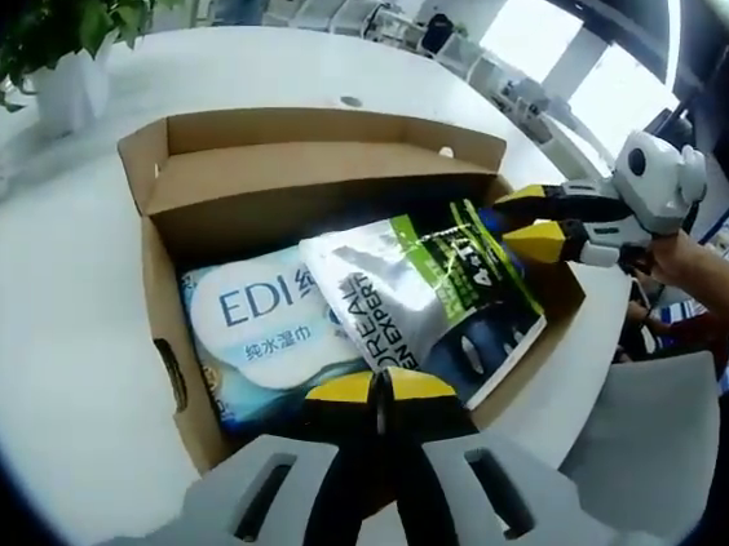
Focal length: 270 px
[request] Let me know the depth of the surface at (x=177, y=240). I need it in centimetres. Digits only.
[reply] 12.1
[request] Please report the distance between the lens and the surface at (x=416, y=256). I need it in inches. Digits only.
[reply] 6.5
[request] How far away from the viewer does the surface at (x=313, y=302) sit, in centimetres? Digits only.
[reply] 13.9
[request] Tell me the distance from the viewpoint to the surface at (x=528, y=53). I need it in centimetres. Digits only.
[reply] 313.5
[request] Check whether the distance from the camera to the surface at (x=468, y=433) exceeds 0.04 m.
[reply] Yes.
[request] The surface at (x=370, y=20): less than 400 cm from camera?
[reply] Yes.
